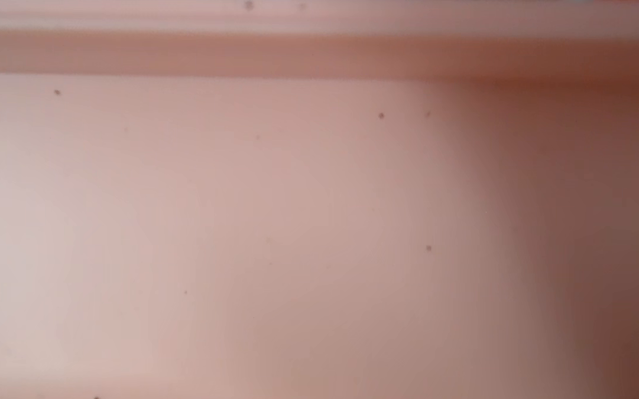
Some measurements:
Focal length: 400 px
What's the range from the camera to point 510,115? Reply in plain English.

The camera is 10.2 centimeters from point 510,115.

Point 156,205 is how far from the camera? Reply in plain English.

About 8.6 centimeters.

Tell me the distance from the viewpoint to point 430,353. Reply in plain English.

10.9 centimeters or so.

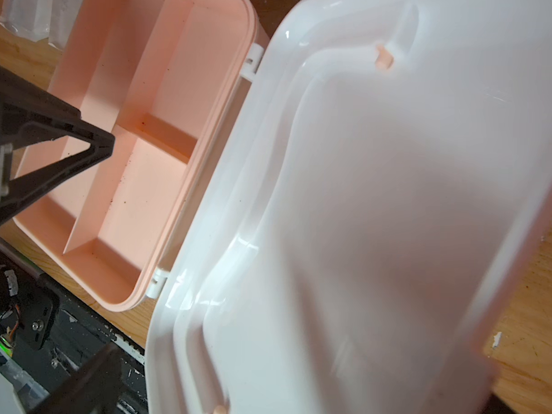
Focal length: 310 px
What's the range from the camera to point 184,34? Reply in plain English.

The camera is 25.5 centimeters from point 184,34.

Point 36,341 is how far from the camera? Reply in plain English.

About 41.5 centimeters.

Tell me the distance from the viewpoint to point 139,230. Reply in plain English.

26.1 centimeters or so.

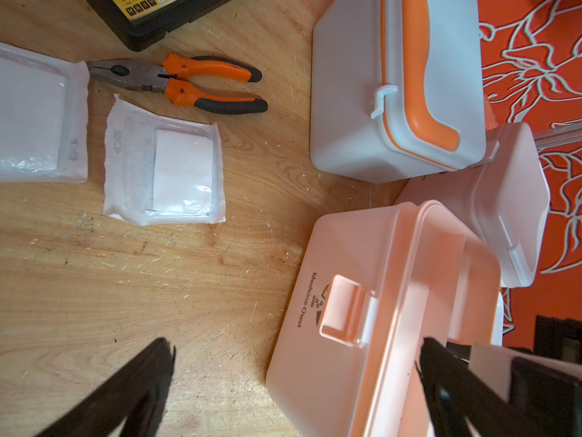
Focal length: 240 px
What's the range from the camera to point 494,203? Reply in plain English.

The camera is 29.1 centimeters from point 494,203.

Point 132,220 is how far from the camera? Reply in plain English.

About 21.4 centimeters.

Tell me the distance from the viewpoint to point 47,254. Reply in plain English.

19.2 centimeters or so.

